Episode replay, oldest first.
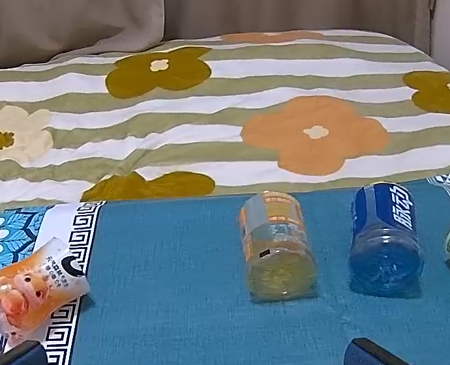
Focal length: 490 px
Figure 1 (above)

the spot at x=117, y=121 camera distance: 1.055 metres
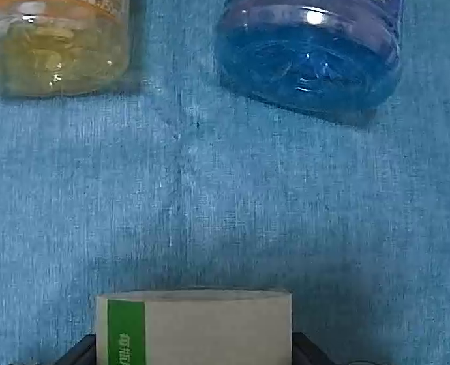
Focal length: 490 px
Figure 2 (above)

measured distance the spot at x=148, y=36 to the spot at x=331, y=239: 0.110 metres
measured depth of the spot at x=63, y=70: 0.163 metres
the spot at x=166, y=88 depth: 0.189 metres
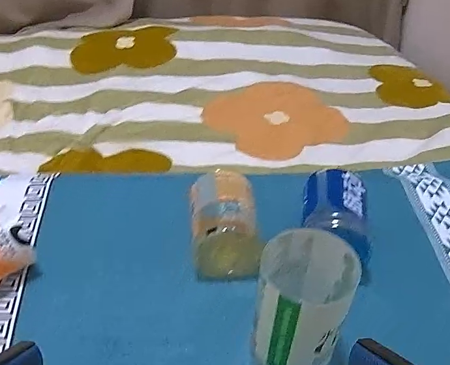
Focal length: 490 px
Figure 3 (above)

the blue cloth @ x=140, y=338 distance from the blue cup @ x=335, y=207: 0.192 metres
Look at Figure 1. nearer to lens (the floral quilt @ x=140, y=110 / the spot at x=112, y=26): The floral quilt @ x=140, y=110
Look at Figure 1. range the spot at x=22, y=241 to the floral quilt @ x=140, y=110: 0.632 metres
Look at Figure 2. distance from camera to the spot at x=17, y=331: 0.167 metres
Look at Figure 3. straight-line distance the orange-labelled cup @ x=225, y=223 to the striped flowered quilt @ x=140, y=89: 0.710 metres
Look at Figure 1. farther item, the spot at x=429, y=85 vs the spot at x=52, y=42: The spot at x=52, y=42
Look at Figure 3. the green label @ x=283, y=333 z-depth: 0.288 metres
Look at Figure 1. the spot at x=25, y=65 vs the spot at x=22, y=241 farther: The spot at x=25, y=65
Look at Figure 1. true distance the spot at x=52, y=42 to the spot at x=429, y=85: 1.113 metres
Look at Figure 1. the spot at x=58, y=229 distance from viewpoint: 0.496 metres
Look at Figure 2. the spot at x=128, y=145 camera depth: 0.184 metres
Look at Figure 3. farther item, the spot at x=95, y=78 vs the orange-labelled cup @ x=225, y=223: The spot at x=95, y=78
